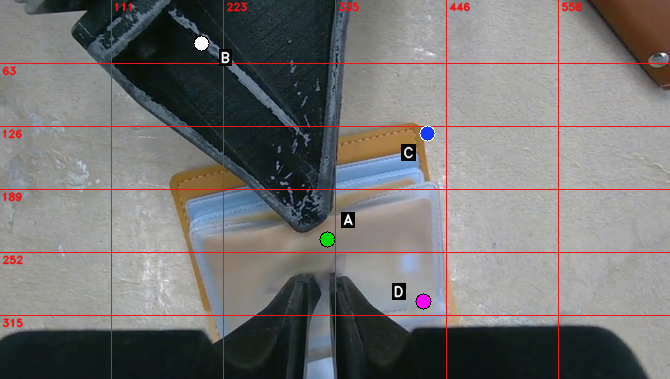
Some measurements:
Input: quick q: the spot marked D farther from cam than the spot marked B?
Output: Yep.
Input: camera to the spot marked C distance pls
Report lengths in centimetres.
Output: 17.1cm.
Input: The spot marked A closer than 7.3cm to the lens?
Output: Nope.
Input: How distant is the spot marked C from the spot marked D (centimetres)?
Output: 7.1cm.
